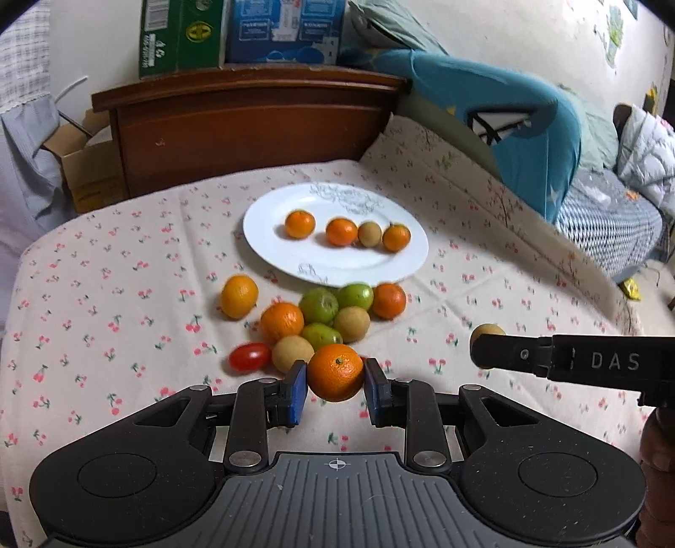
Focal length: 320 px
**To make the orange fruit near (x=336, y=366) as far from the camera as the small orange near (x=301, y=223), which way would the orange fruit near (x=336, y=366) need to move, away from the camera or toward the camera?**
Away from the camera

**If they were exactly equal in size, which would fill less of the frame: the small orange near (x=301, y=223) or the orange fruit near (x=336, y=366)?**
The small orange

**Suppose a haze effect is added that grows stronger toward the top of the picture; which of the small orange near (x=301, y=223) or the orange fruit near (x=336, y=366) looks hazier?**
The small orange

